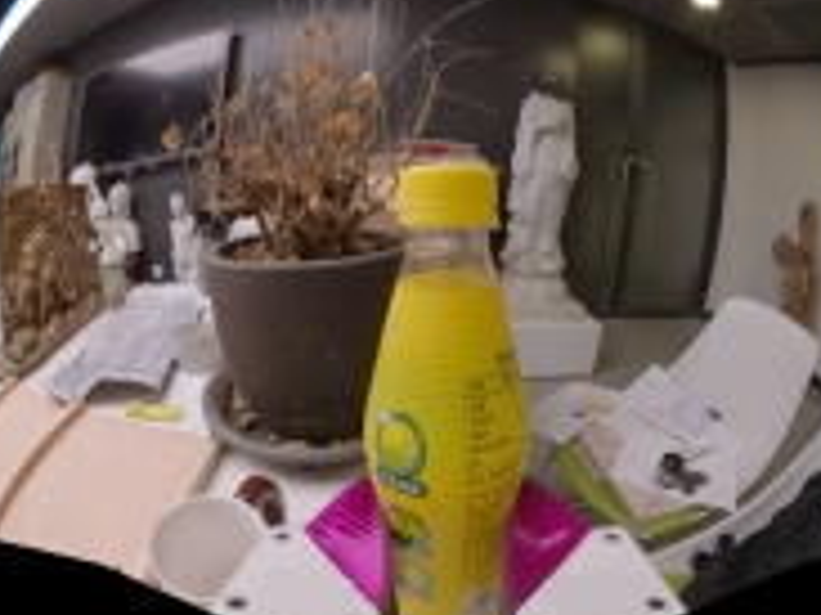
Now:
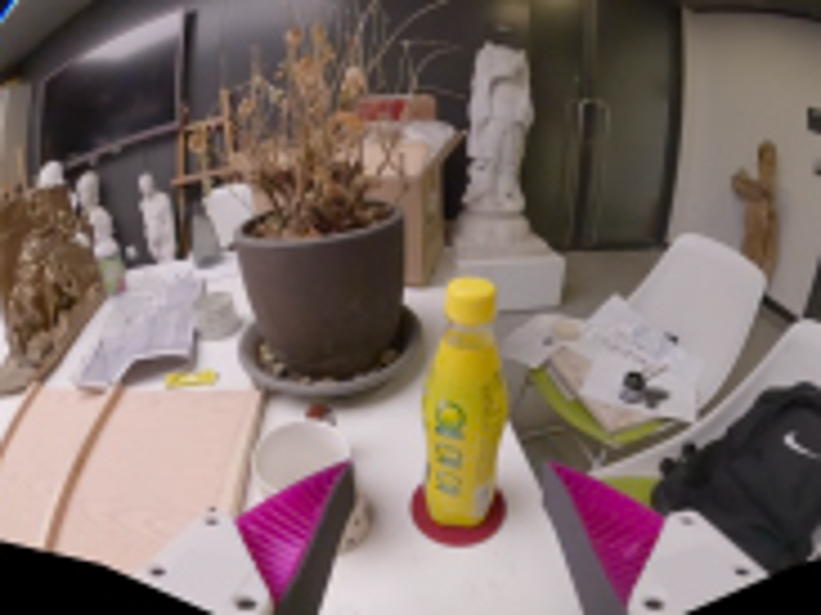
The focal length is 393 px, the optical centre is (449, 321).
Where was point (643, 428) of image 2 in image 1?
[677, 517]
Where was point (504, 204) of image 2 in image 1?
[543, 263]
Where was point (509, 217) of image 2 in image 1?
[547, 278]
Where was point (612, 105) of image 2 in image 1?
[656, 165]
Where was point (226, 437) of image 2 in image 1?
[169, 487]
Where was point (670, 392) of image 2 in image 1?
[709, 476]
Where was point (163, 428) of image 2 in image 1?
[112, 459]
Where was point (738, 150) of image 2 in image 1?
[779, 212]
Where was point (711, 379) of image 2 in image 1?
[753, 460]
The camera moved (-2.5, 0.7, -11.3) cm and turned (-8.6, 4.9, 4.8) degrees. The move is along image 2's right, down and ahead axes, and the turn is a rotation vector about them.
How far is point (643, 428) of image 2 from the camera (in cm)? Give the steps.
Match in image 1: (677, 517)
Lens distortion: too large to triangulate
Depth by eye ≈ 80.2 cm
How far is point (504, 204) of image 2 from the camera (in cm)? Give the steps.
Match in image 1: (543, 263)
Lens distortion: small
With the camera's turn undone = (543, 263) rotated by (8.6, -4.9, -4.8) degrees = (503, 196)
Parallax in y = 196 - 204 = -8 px, too small to triangulate
Depth by eye ≈ 223.6 cm
